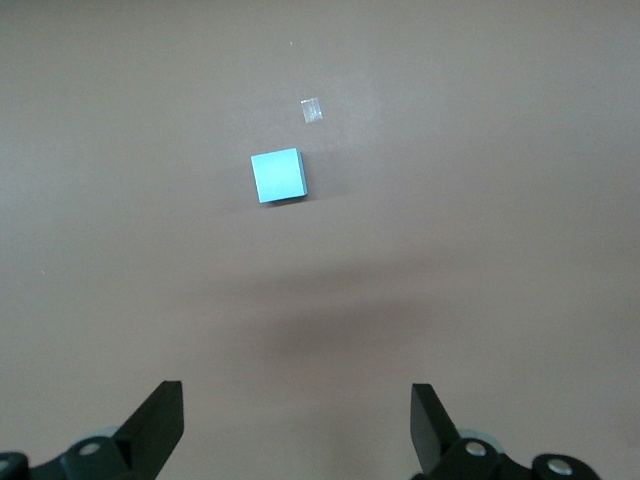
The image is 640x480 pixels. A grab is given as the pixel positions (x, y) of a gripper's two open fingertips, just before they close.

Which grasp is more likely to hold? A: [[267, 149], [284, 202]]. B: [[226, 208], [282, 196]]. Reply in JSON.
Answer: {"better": "A", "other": "finger_hits_object"}

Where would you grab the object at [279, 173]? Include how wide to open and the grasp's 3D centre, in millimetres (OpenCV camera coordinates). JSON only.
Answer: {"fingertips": [[252, 180], [310, 170]], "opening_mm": 83, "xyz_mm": [-59, -96, 545]}

